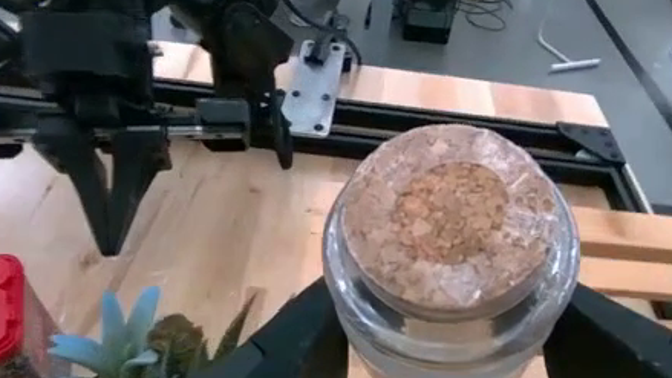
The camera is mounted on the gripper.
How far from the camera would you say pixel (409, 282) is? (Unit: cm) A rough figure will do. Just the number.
6
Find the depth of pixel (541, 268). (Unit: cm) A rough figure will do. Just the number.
6
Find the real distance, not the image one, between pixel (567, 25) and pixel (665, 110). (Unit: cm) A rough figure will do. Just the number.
85
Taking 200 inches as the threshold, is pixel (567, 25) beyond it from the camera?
nope
